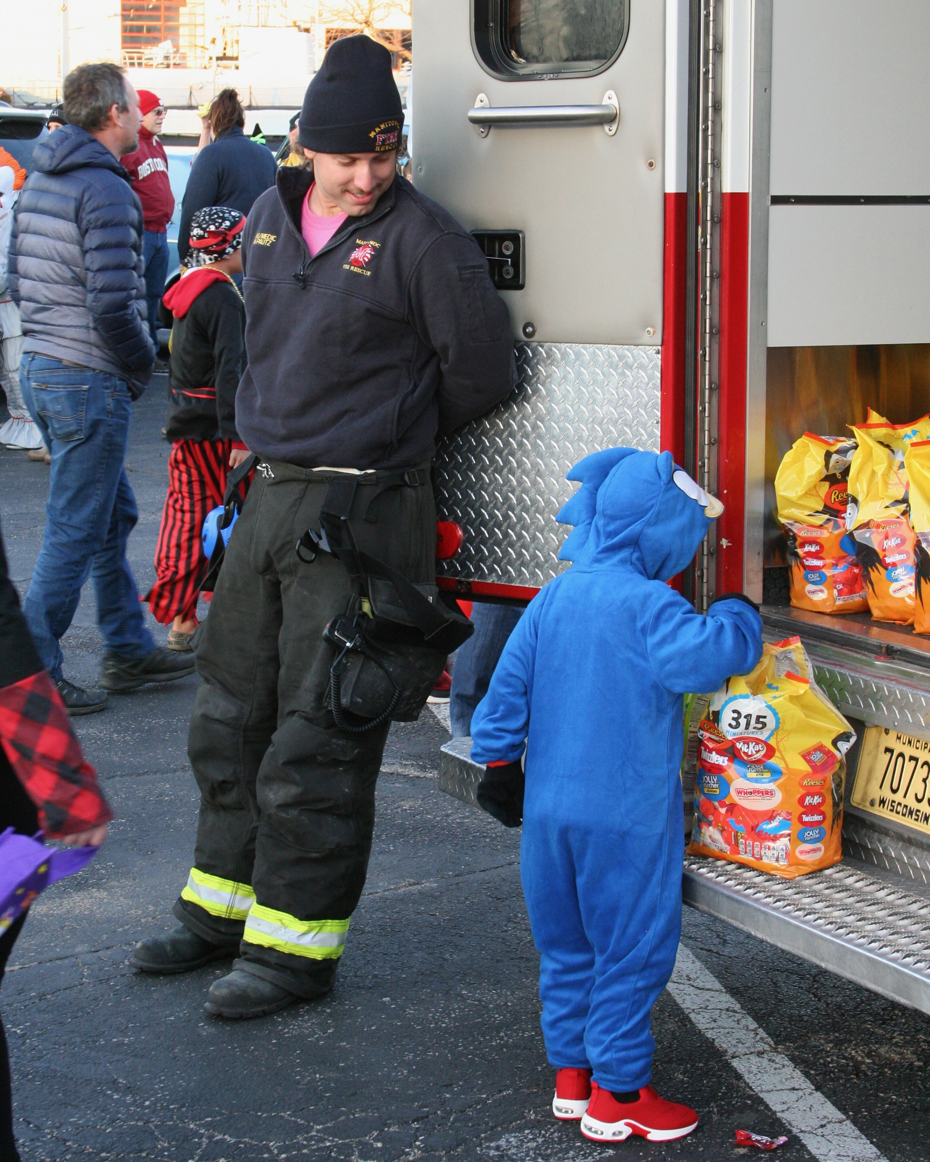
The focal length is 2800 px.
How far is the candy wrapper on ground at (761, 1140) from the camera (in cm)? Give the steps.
Edges: (735, 1133), (787, 1141)
Actual span ≈ 11.0 cm
Span in pixels = √((787 - 735)² + (1141 - 1133)²) = 53 px
Distance = focal length · actual span / span in pixels = 2800 · 11.0 / 53 = 581.1 cm
